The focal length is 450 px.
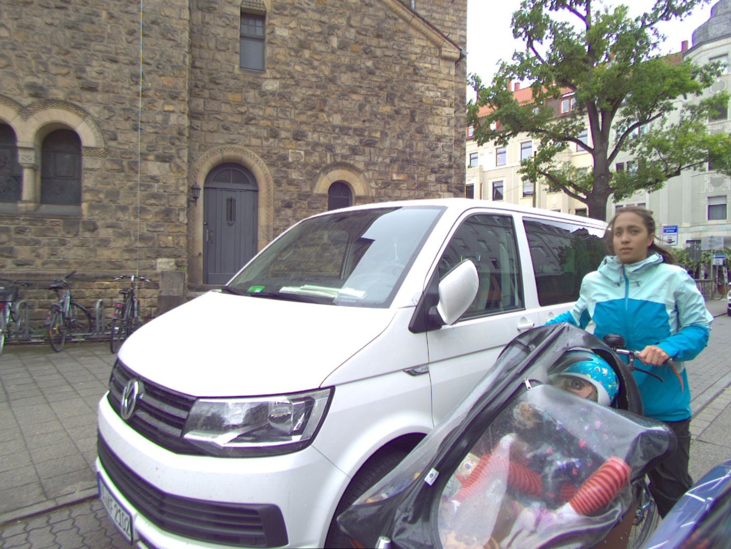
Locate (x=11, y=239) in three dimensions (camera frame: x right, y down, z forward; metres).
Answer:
(-6.31, -0.59, 7.67)

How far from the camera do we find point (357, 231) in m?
3.97

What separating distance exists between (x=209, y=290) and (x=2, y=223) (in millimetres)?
7050

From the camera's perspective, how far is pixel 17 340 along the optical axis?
7021mm

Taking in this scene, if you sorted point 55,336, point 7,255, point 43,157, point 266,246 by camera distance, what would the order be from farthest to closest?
point 43,157 → point 7,255 → point 55,336 → point 266,246

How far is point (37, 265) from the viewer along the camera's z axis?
7813 mm

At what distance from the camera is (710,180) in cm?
3628

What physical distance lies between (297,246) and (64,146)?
7.66m

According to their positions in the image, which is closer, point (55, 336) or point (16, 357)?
point (16, 357)

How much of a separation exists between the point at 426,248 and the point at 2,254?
860 cm

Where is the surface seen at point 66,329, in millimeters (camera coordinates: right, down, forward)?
(-5040, 891, 7321)

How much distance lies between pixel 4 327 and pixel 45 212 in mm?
2410

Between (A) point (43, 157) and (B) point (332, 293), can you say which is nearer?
(B) point (332, 293)

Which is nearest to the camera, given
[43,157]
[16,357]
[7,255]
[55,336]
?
[16,357]

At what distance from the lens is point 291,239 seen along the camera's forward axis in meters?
3.54

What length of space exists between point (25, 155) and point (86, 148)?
1038mm

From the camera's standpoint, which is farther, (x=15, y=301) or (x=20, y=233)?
(x=20, y=233)

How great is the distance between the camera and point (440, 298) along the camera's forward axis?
3.18 m

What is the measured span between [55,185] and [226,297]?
25.0ft

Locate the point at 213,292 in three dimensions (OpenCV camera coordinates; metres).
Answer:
(-1.09, 0.12, 3.18)

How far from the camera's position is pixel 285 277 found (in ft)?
11.0

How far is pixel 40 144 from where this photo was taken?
8.12 meters

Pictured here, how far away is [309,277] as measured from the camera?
2.95 m
